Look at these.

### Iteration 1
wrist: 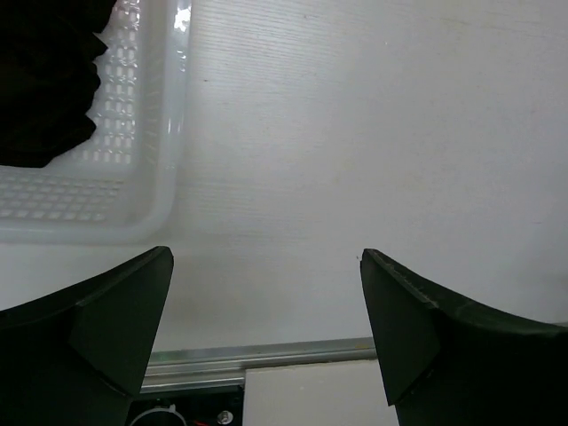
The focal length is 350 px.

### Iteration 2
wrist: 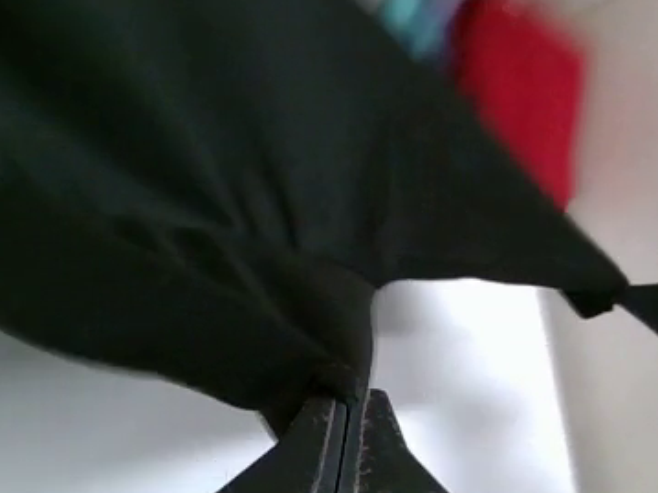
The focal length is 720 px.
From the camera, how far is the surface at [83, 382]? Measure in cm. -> 44.3 centimetres
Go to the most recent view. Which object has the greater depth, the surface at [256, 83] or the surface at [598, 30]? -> the surface at [598, 30]
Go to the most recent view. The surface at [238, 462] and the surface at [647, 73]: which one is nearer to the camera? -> the surface at [238, 462]
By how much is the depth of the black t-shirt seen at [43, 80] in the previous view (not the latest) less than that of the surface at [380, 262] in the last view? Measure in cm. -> 16.9 centimetres
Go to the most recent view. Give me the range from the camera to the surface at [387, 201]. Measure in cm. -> 44.1 centimetres
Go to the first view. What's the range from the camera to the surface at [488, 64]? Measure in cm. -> 39.6 centimetres
